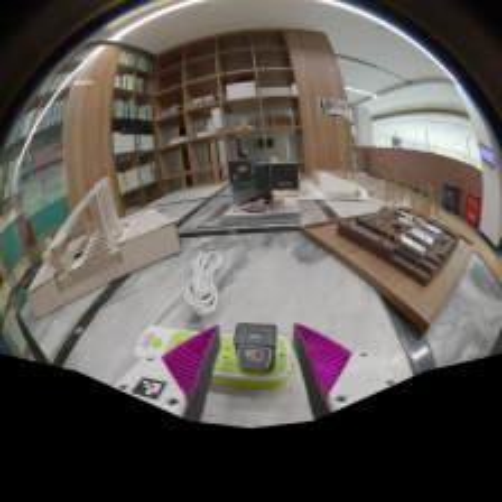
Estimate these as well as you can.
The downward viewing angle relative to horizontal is 28°.
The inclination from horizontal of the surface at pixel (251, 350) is 76°.
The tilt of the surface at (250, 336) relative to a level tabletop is 9°.
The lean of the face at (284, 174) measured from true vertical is 3°.
